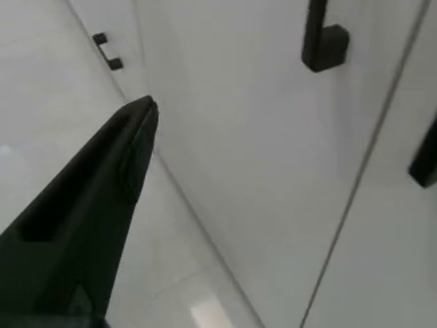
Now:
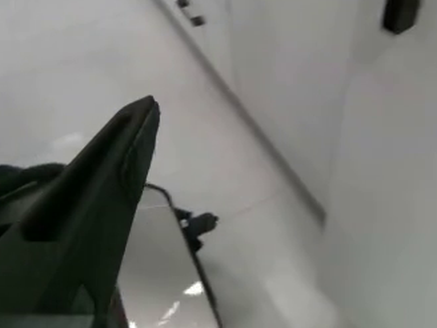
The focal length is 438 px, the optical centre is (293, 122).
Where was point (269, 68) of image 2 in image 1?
[190, 137]
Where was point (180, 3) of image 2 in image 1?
[97, 39]
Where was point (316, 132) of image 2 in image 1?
[241, 225]
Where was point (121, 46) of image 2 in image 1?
[33, 75]
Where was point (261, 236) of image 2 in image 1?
[181, 325]
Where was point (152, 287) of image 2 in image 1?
out of view
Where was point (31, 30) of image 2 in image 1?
out of view
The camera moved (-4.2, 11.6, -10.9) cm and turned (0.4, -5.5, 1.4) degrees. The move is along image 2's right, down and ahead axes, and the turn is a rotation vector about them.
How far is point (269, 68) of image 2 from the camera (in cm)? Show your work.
Same point in image 1: (190, 137)
Lens distortion: small
With the camera's turn undone = (190, 137) rotated by (-0.4, 5.5, -1.4) degrees = (234, 142)
Disparity in y = 142 − 68 = 74 px
Pixels from centre = 142 − 122 = 20 px
Depth = (focal length × move down − pixels from centre × move ahead) / disparity = (438 × 11.6 − 20 × (-10.9)) / 74 = (5080.8 − (-218)) / 74 = 5298.8 / 74 = 71.6 cm
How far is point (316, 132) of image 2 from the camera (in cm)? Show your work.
Same point in image 1: (241, 225)
Lens distortion: small
With the camera's turn undone = (241, 225) rotated by (-0.4, 5.5, -1.4) degrees = (286, 228)
Disparity in y = 228 − 132 = 96 px
Pixels from centre = 228 − 122 = 106 px
Depth = (focal length × move down − pixels from centre × move ahead) / disparity = (438 × 11.6 − 106 × (-10.9)) / 96 = (5080.8 − (-1155.4)) / 96 = 6236.2 / 96 = 65.0 cm
